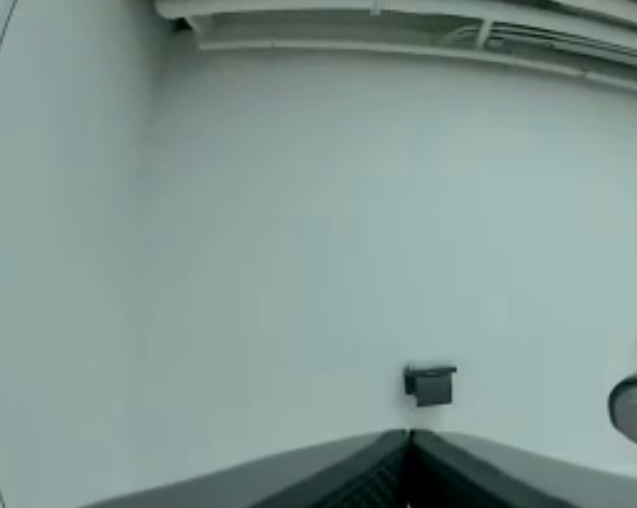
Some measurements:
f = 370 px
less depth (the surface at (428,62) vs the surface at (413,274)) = The surface at (413,274).
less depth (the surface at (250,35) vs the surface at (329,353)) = The surface at (329,353).
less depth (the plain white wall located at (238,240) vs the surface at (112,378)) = The surface at (112,378).
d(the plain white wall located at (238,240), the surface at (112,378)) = 0.68 metres.
